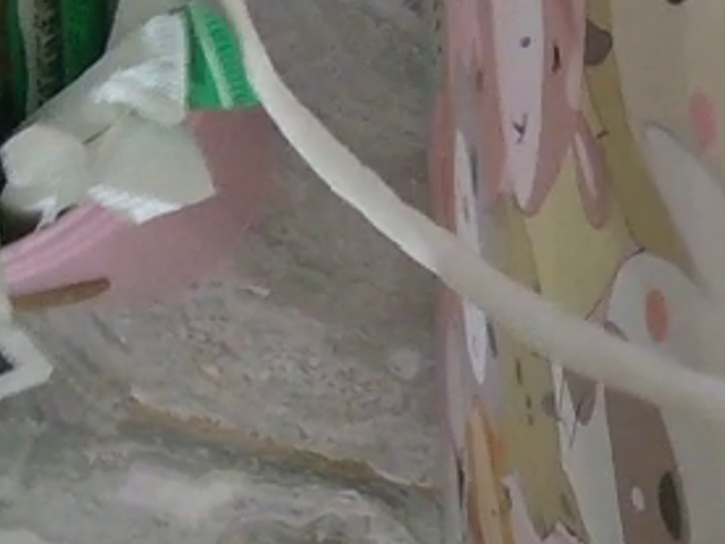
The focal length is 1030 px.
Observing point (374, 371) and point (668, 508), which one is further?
point (374, 371)

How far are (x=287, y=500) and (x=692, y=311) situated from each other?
0.263 meters

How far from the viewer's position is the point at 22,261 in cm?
20.2

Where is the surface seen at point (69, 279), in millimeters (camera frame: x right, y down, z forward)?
(-63, 2, 244)

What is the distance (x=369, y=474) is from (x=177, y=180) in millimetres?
219

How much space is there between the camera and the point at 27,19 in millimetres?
222

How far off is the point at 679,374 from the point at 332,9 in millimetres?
279

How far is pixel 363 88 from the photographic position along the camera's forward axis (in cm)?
35.1

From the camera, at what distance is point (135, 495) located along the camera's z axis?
342 millimetres

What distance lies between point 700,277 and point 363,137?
0.264m

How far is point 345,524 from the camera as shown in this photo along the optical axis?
34.1 cm

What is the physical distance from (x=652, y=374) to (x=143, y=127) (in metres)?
0.077

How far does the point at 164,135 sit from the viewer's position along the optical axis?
141 mm

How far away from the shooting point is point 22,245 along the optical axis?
194 mm

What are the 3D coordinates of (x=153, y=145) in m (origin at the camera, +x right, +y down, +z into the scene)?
(-0.026, -0.016, 0.141)

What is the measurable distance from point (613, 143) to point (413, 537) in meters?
0.251

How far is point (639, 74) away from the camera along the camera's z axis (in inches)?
4.08

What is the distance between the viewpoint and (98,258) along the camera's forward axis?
0.231 m

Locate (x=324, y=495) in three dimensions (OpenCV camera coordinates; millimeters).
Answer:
(-11, 72, 342)
